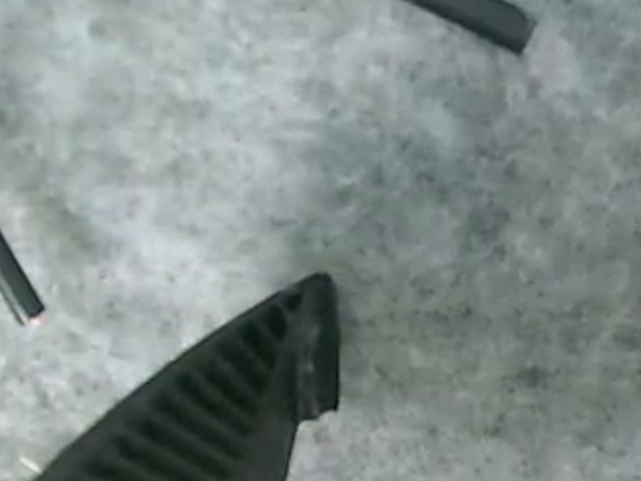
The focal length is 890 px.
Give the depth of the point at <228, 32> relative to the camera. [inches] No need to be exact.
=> roughly 4 in
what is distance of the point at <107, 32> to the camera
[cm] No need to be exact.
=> roughly 11 cm
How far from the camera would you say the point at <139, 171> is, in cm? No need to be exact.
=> roughly 12 cm
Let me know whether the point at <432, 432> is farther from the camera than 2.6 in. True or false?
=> true
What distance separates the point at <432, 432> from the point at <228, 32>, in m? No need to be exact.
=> roughly 0.06 m
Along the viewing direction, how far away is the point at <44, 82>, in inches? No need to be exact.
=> roughly 5 in
